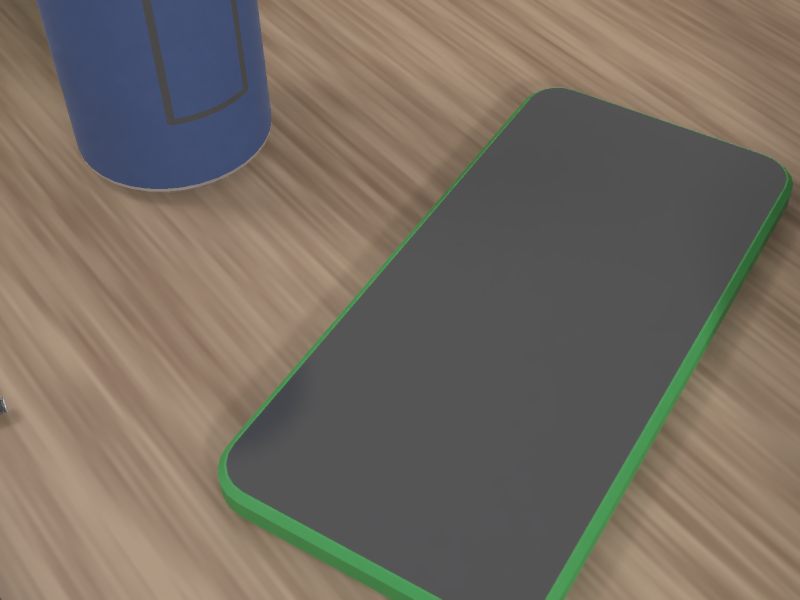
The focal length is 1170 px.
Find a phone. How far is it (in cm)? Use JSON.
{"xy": [510, 357], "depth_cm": 25.7}
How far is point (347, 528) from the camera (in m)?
0.23
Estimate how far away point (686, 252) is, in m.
0.28
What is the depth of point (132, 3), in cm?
26.1
